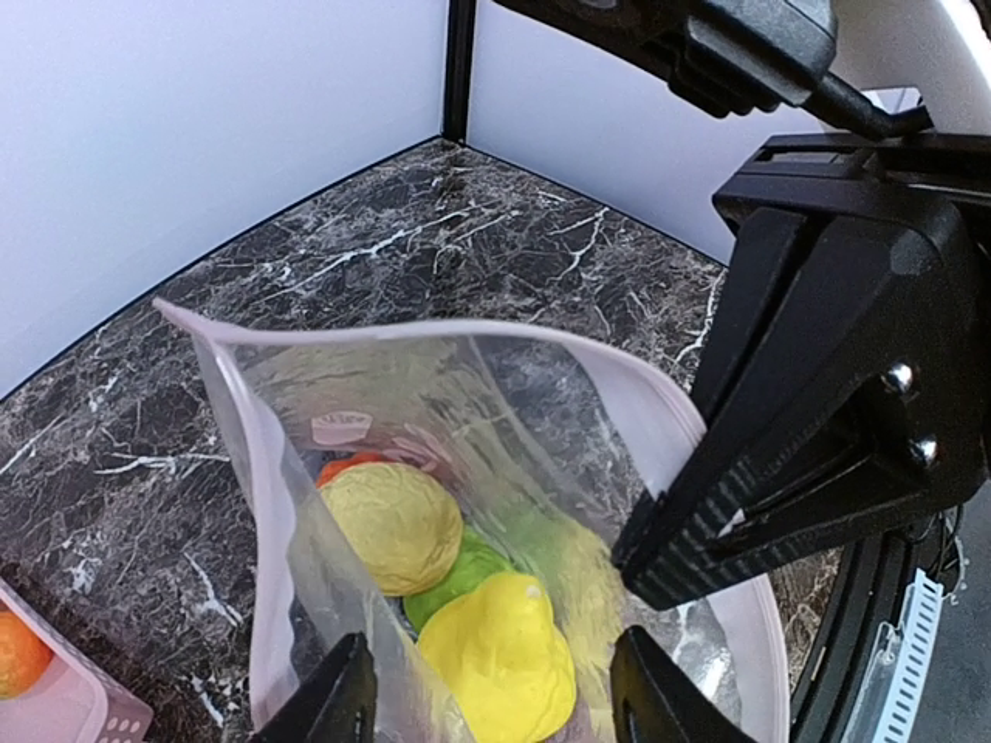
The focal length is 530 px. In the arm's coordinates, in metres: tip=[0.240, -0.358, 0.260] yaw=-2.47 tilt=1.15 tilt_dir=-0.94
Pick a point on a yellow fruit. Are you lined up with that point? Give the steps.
Yellow fruit: pixel (397, 517)
Where the gripper would land if it went straight down: (476, 693)
Error right in the picture ≈ -0.034 m
Error up in the picture ≈ 0.094 m
Picture right, in the arm's axes = (cos(yaw), sin(yaw)) = (cos(-2.47), sin(-2.47)) = (-0.783, -0.622)
Picture up, in the arm's axes = (-sin(yaw), cos(yaw)) = (0.622, -0.783)
Move = error right · picture right + error up · picture up = -0.034 · (-0.783, -0.622) + 0.094 · (0.622, -0.783) = (0.085, -0.052) m
New position = tip + move = (0.240, -0.358) + (0.085, -0.052) = (0.325, -0.410) m
Distance to move = √(0.085² + (-0.052)²) = 0.100 m
Lined up (within 0.02 m)? 0.100 ≥ 0.02, so no
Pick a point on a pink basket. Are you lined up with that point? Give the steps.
Pink basket: pixel (78, 705)
Where the gripper would land if it went straight down: (476, 693)
Error right in the picture ≈ -0.262 m
Error up in the picture ≈ -0.029 m
Picture right, in the arm's axes = (cos(yaw), sin(yaw)) = (cos(-2.47), sin(-2.47)) = (-0.783, -0.622)
Picture up, in the arm's axes = (-sin(yaw), cos(yaw)) = (0.622, -0.783)
Move = error right · picture right + error up · picture up = -0.262 · (-0.783, -0.622) + (-0.029) · (0.622, -0.783) = (0.187, 0.186) m
New position = tip + move = (0.240, -0.358) + (0.187, 0.186) = (0.427, -0.172) m
Distance to move = √(0.187² + 0.186²) = 0.264 m
Lined up (within 0.02 m)? 0.264 ≥ 0.02, so no
